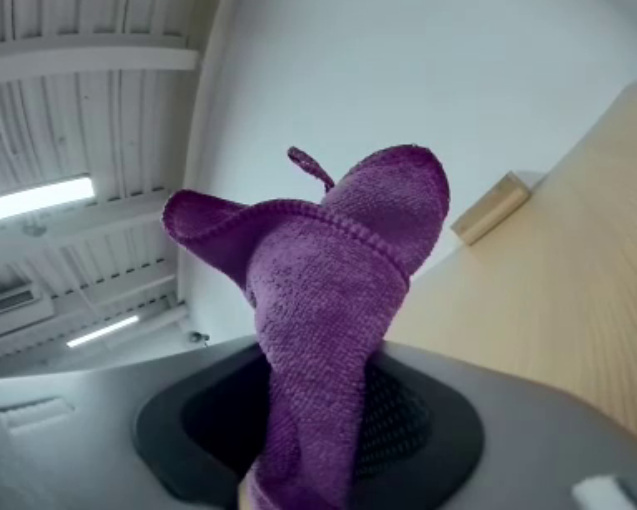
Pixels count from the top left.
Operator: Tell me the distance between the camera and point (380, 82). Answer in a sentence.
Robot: The estimated depth of point (380, 82) from the camera is 77.1 centimetres.
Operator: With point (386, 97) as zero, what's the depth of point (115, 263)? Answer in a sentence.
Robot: Along the viewing axis, point (115, 263) lies beyond point (386, 97) by 217.5 centimetres.
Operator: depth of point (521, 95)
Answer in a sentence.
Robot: The camera sees point (521, 95) at a depth of 50.3 centimetres.
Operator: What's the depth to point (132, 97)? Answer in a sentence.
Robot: The depth of point (132, 97) is 142.7 centimetres.
